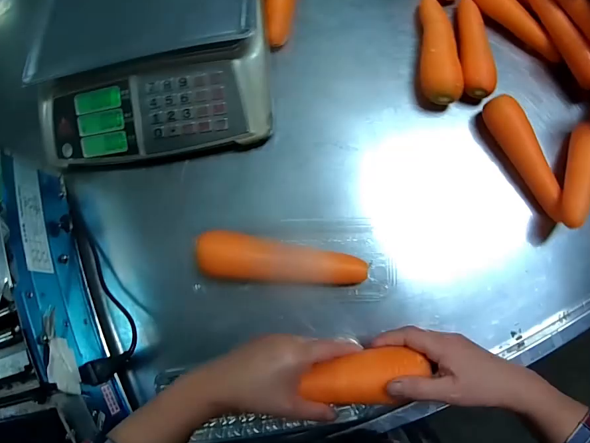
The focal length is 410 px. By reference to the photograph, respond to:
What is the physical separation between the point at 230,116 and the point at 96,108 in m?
0.184

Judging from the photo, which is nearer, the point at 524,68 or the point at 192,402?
the point at 192,402

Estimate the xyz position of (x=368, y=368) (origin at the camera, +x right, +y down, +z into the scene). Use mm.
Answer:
(62, 127, 333)

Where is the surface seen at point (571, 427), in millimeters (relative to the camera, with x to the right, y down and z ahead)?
(242, 185, 267)

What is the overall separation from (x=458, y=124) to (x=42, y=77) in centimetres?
55.7

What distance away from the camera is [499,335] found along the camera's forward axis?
45.1cm

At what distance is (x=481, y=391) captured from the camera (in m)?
0.291

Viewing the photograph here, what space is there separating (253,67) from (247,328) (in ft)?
1.049

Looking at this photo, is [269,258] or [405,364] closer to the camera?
[405,364]

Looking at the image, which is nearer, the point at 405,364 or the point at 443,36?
the point at 405,364

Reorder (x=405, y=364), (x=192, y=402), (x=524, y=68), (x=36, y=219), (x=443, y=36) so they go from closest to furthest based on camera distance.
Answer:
(x=192, y=402) < (x=405, y=364) < (x=36, y=219) < (x=443, y=36) < (x=524, y=68)

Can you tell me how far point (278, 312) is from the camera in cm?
48.3

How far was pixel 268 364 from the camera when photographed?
314mm

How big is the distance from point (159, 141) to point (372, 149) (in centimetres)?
27.0

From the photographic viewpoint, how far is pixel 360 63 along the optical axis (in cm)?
52.1

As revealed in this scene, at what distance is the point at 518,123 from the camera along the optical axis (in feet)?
1.502

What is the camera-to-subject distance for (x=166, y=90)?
472mm

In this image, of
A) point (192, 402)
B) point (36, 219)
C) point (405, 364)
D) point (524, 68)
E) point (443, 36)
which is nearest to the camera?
point (192, 402)

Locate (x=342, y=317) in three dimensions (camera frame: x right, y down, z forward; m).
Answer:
(0.056, 0.115, 0.479)

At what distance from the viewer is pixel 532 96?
513 mm

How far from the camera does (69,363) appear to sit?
1.247 feet

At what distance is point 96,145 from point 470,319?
53.4 centimetres

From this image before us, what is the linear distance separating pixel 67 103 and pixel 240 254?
0.319 meters
